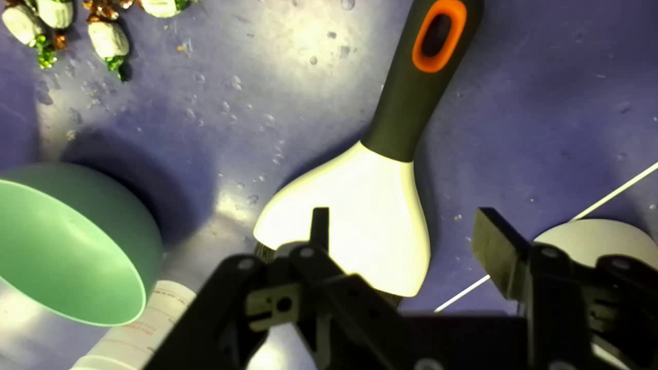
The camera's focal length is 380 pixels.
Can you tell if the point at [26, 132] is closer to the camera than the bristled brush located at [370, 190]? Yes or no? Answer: no
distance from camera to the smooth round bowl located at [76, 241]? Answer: 15.3 inches
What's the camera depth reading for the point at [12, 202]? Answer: 13.4 inches
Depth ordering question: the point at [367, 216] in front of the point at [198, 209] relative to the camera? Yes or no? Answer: yes
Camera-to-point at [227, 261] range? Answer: 4.5 inches
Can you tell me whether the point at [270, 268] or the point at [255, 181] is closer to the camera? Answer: the point at [270, 268]
